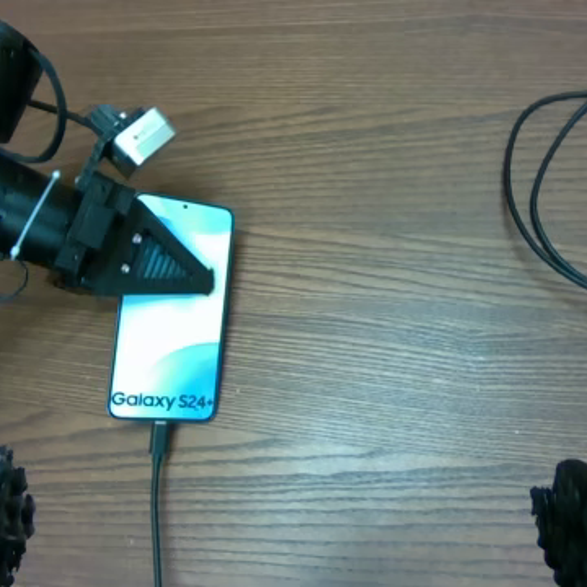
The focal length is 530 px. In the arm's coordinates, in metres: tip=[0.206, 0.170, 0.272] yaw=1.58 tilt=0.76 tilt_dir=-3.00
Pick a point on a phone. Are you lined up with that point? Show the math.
Phone: at (167, 357)
Going straight down, the gripper lands at: (349, 474)
Offset right in the picture ≈ -0.126 m
Offset up in the picture ≈ 0.079 m
Picture right, in the arm's axes = (cos(yaw), sin(yaw)) = (cos(1.58), sin(1.58)) = (-0.009, 1.000)
Picture up, in the arm's axes = (-sin(yaw), cos(yaw)) = (-1.000, -0.009)
Move = offset right × picture right + offset up × picture up = -0.126 × (-0.009, 1.000) + 0.079 × (-1.000, -0.009) = (-0.078, -0.127) m
New position = tip + move = (0.206, 0.170) + (-0.078, -0.127) = (0.128, 0.043) m
Distance to move = √((-0.078)² + (-0.127)²) = 0.149 m
Lined up (within 0.02 m)? 0.149 ≥ 0.02, so no
